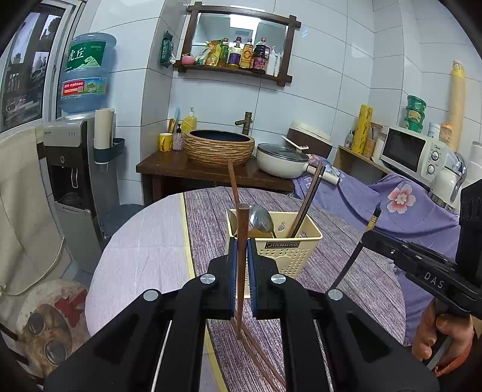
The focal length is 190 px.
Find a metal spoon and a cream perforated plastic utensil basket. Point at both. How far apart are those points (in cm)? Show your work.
Metal spoon: at (260, 218), depth ≈ 26.5 cm
Cream perforated plastic utensil basket: at (290, 253), depth ≈ 26.0 cm
Gap across the image ≈ 7.0 cm
Depth gap = 26.5 − 26.0 = 0.5 cm
Straight-line distance = √(gap across the image² + depth gap²) = √(7.0² + 0.5²) = 7.0 cm
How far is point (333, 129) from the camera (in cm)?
121.0
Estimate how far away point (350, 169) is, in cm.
130.8
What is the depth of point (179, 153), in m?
1.047
